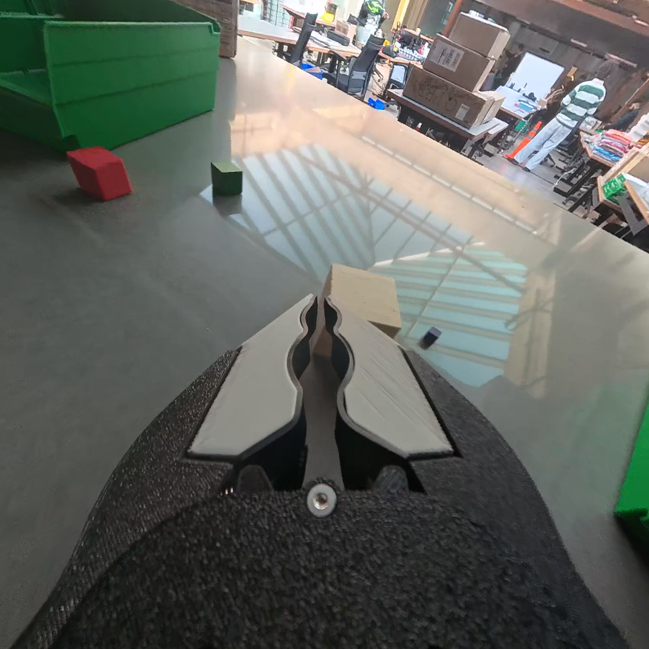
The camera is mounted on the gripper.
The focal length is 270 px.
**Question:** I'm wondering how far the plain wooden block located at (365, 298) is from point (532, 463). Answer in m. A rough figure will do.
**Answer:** about 0.17m

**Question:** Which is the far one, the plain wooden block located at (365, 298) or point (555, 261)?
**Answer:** point (555, 261)

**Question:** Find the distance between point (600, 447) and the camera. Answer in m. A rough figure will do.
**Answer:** about 0.23m

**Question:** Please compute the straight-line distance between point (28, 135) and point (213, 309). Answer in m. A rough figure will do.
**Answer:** about 0.27m

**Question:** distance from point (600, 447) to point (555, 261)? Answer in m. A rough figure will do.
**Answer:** about 0.33m

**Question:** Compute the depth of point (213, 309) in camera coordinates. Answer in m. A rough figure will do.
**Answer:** about 0.21m

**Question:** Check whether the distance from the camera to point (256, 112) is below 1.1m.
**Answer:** yep

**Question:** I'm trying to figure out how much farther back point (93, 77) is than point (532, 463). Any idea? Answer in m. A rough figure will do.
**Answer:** about 0.05m

